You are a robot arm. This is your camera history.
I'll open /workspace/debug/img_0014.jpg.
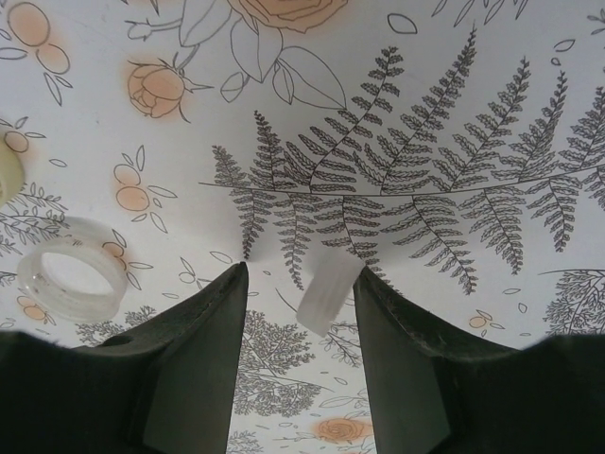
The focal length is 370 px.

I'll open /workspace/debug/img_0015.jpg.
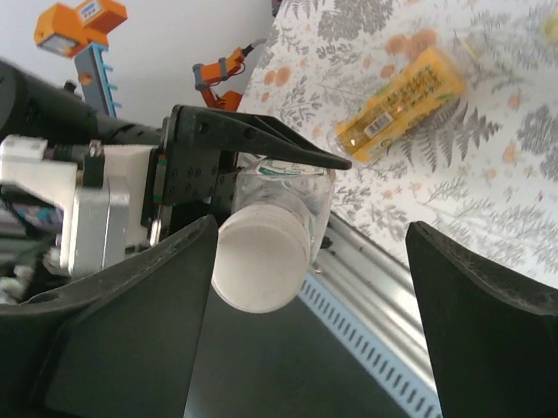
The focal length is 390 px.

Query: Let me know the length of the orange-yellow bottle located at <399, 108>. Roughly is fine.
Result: 16 cm.
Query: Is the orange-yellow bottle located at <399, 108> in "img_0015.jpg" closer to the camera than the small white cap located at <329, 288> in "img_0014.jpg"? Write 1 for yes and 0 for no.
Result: 0
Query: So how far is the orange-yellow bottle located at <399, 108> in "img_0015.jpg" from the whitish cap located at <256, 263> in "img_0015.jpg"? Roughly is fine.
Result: 34 cm.
